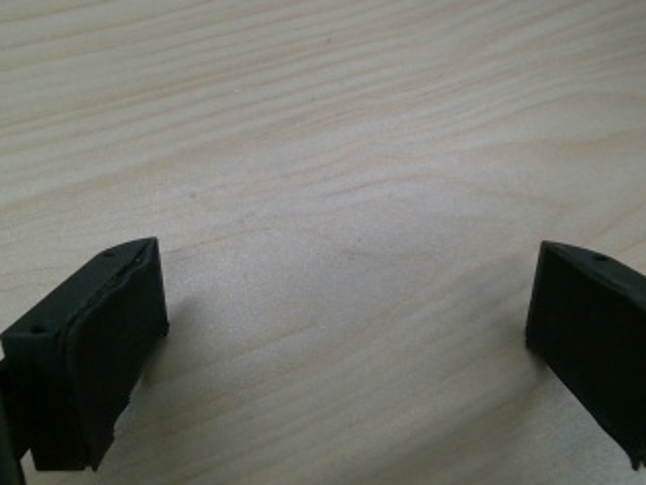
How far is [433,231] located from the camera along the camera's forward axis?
0.12m

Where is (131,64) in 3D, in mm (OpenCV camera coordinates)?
(-61, -57, 139)

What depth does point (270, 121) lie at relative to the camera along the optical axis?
0.13 metres

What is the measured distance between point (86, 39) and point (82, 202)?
0.213 ft

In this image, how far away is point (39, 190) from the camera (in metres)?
0.12

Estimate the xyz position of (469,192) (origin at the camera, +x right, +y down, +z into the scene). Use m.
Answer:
(0.040, -0.014, 0.123)

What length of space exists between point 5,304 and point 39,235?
19 millimetres

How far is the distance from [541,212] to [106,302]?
109 millimetres

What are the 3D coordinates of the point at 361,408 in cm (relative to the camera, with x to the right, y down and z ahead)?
(0.8, 3.6, 9.5)

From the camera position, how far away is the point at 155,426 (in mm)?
91

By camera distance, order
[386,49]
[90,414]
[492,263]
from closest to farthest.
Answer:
[90,414]
[492,263]
[386,49]

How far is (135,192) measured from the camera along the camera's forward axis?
0.12 m

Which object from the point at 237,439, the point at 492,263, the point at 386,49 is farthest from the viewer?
the point at 386,49

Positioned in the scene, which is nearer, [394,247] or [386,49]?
[394,247]

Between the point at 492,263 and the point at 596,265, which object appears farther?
the point at 492,263

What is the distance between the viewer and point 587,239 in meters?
0.12

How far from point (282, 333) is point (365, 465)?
0.107 ft

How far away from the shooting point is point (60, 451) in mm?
62

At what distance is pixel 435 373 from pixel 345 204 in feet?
0.16

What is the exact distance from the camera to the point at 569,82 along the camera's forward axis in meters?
0.15

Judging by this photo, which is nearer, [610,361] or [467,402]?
[610,361]

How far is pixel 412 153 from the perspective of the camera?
0.412 feet

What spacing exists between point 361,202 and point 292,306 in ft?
0.11
